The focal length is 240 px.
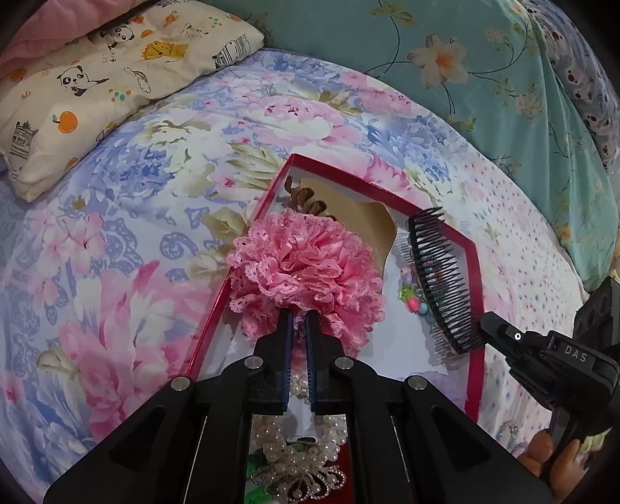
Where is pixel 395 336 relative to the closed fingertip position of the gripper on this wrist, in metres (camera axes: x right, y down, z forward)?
(0.075, 0.028, 0.037)

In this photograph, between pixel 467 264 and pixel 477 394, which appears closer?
pixel 477 394

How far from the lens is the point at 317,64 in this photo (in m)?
0.305

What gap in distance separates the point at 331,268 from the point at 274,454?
10.4 centimetres

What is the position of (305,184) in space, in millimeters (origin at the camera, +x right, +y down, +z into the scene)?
(5, -56, 184)

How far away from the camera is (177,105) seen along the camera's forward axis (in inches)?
9.08

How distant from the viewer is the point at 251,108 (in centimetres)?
25.7

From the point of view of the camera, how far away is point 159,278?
0.455ft

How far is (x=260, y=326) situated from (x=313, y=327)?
1.38 inches

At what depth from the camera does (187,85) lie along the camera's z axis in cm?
25.9

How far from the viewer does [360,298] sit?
0.397 ft

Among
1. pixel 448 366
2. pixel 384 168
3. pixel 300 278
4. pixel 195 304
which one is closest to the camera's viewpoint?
pixel 300 278

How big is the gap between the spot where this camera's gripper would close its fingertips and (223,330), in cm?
4.7

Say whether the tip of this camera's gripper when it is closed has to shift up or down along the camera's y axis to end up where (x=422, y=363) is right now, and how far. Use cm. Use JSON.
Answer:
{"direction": "down", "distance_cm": 5.3}

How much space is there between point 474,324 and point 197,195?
25.2 centimetres

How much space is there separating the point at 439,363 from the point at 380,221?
0.436 ft

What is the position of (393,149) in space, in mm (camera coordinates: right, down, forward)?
(129, -145, 286)

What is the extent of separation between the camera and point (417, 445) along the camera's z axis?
4.2 cm

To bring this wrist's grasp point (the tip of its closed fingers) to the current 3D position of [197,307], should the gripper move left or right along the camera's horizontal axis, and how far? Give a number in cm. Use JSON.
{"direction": "left", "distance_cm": 6.3}

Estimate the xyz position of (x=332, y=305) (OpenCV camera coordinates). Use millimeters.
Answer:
(16, 25, 115)

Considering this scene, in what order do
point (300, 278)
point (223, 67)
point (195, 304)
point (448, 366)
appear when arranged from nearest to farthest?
point (300, 278)
point (195, 304)
point (448, 366)
point (223, 67)

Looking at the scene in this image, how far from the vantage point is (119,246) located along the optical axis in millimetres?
139

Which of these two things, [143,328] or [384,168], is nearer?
[143,328]

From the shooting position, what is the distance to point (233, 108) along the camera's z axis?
24.9 cm

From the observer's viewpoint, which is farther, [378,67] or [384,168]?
[378,67]

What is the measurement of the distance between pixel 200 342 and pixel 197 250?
0.070 meters

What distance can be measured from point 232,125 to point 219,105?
5.1 cm
